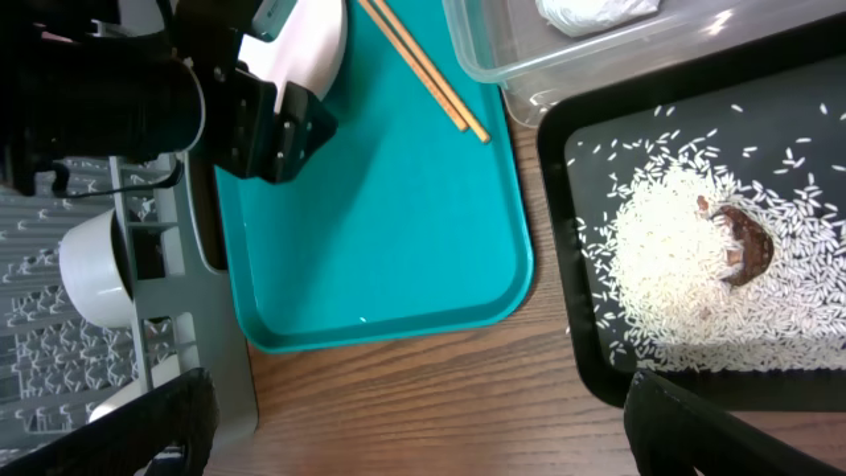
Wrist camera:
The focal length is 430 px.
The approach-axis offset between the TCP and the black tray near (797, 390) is 10.7 centimetres.
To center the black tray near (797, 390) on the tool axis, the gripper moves 20.6 centimetres right and 10.2 centimetres down.
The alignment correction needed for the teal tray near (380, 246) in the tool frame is 3.5 centimetres left and 9.0 centimetres down.
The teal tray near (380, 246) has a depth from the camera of 36.8 centimetres.
